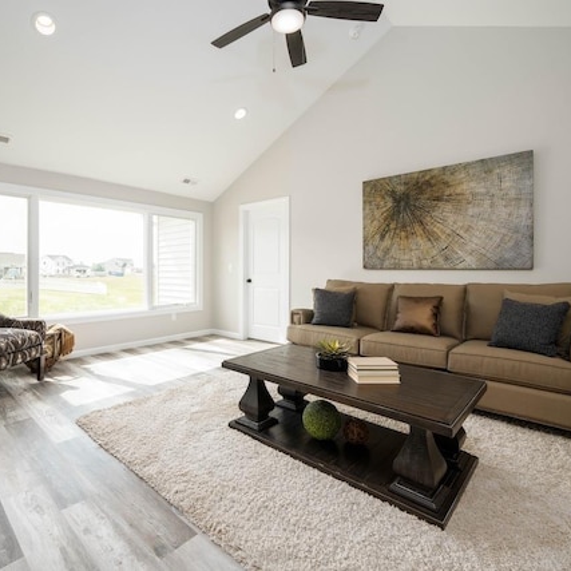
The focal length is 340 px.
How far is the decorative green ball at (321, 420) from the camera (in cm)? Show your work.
Edges: (321, 399), (321, 441)
Real size ≈ 24.3 cm
Apparent size = 441 − 399 = 42 px
Distance from the camera = focal length × real size / apparent size = 340 × 24.3 / 42 = 196.7 cm
